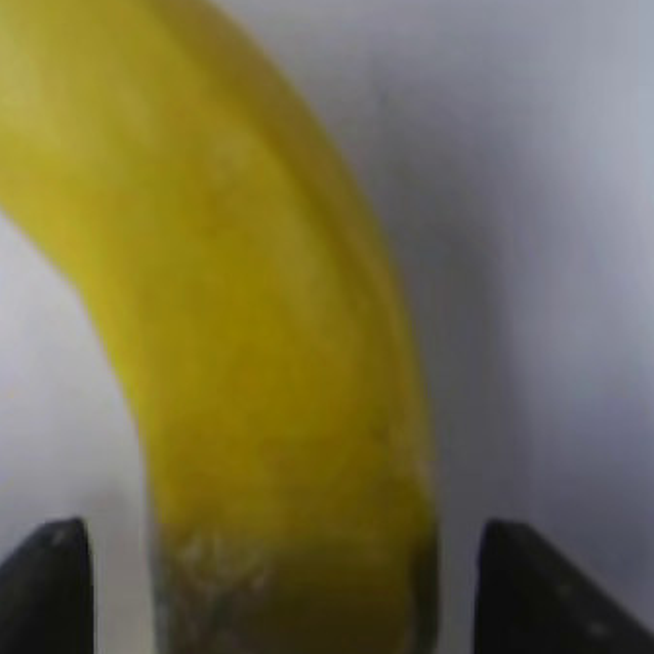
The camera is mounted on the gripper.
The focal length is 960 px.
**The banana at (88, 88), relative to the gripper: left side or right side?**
Left

